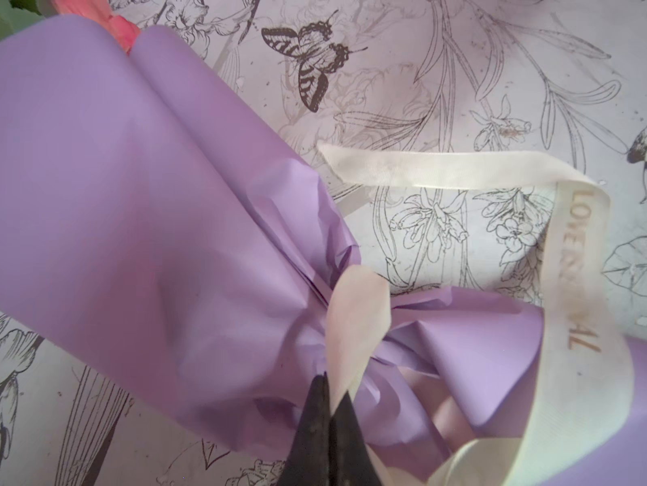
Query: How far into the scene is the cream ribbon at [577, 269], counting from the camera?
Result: 0.150 m.
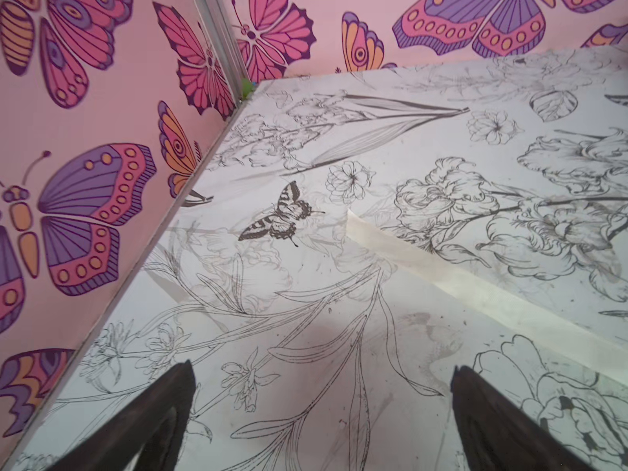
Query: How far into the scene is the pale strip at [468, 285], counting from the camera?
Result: 0.201 m.
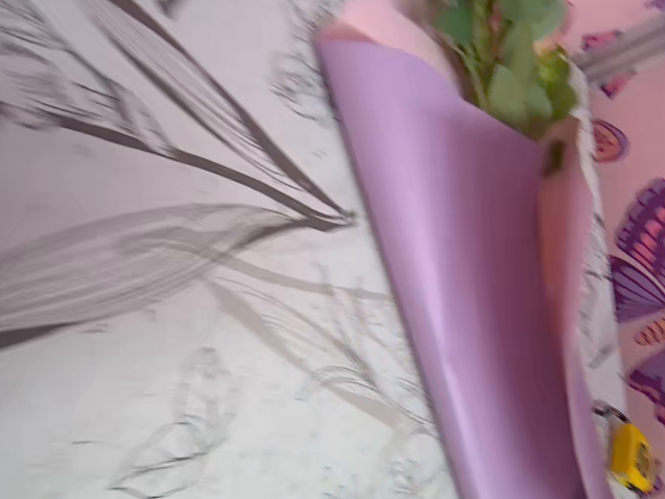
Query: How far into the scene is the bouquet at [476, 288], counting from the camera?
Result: 0.341 m.
